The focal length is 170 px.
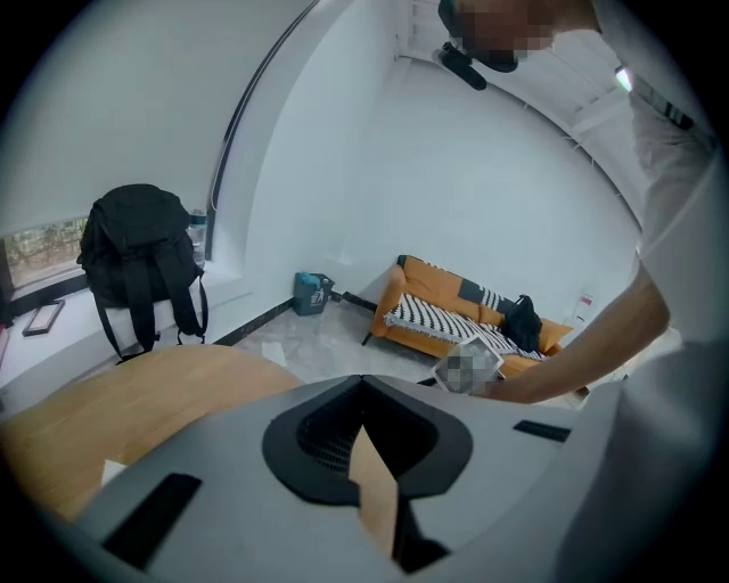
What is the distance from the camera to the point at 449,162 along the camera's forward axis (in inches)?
45.67

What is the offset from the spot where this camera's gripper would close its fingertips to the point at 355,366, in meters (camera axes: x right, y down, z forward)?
(-0.027, 0.360, 0.856)

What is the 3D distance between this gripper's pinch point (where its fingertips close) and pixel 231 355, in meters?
0.293

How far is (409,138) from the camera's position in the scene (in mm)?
1148

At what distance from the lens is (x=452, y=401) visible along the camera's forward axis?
0.067m

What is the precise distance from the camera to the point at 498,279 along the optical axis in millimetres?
1385

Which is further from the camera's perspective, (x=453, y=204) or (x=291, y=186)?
(x=453, y=204)

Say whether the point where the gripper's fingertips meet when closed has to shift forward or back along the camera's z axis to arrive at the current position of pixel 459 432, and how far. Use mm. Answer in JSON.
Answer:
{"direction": "back", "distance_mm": 63}

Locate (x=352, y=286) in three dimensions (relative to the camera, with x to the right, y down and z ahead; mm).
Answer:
(-66, -92, 1669)

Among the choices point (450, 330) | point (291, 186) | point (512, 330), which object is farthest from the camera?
point (512, 330)

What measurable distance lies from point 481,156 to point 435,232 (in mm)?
851

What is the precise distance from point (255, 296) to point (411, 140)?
5.611 ft

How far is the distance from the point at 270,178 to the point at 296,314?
90.7 centimetres

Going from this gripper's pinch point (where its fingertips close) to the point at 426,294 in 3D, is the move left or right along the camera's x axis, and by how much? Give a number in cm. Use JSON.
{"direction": "right", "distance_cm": 49.8}

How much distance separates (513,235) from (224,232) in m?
2.143

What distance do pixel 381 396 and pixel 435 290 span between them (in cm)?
131.5

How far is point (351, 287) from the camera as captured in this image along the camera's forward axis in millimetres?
1676

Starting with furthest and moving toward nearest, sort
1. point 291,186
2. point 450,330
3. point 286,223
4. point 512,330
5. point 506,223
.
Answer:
1. point 506,223
2. point 512,330
3. point 450,330
4. point 286,223
5. point 291,186

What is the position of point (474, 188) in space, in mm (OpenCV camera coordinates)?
(1004, -939, 1190)

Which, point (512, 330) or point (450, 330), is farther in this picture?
point (512, 330)

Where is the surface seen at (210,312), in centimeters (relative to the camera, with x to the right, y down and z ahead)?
(-60.4, 6.8, 56.7)

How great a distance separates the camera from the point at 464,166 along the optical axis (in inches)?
45.17

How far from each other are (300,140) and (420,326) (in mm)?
1148

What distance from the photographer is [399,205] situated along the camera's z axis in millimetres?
1361

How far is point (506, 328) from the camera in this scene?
3.772ft

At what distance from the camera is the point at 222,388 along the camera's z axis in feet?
0.670

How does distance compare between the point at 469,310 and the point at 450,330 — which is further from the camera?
the point at 469,310
